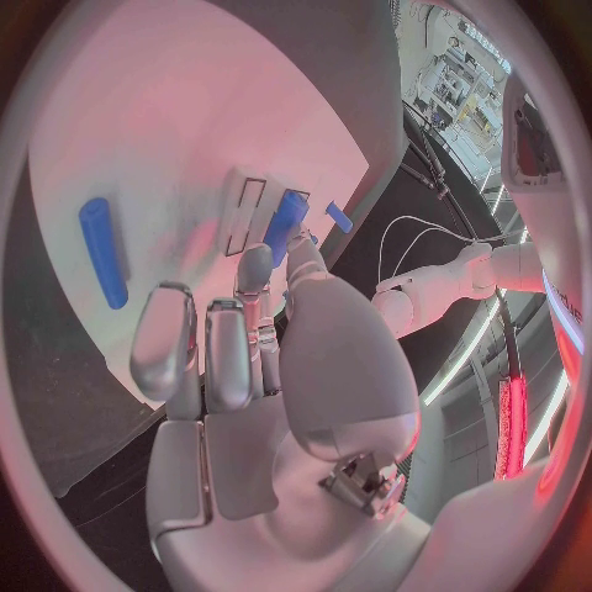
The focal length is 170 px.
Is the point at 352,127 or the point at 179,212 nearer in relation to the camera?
the point at 179,212

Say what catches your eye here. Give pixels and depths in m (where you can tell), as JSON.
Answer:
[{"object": "blue bar", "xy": [287, 222], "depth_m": 0.132}, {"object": "blue cylinder", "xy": [104, 250]}]

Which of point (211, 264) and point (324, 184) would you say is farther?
point (324, 184)

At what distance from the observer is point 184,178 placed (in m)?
0.071

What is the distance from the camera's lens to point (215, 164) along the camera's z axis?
0.080 meters

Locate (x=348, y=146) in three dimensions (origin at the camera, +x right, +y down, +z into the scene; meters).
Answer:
(0.071, -0.146, 0.166)

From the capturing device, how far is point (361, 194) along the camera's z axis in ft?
1.126

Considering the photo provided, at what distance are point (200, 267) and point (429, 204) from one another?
0.780 m

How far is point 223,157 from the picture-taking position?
0.080 metres

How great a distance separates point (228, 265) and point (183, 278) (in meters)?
0.047

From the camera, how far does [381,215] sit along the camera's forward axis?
61.3 centimetres

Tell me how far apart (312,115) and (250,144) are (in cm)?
5.8

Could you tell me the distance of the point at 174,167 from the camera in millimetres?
63

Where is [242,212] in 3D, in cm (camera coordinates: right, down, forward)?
(-3.3, -4.6, 10.8)

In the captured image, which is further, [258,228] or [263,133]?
[258,228]

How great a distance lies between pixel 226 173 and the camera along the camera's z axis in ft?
0.291

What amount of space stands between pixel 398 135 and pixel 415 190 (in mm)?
344

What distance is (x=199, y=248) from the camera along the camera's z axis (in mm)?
110
